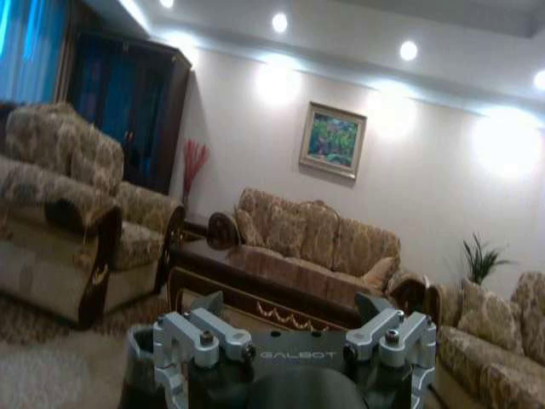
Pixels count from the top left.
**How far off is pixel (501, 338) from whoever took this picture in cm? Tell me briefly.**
204 cm, roughly.

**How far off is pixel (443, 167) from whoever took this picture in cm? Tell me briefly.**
350 cm, roughly.

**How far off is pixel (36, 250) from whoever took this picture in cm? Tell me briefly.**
174 cm, roughly.

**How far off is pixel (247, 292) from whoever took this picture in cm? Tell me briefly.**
174 cm, roughly.

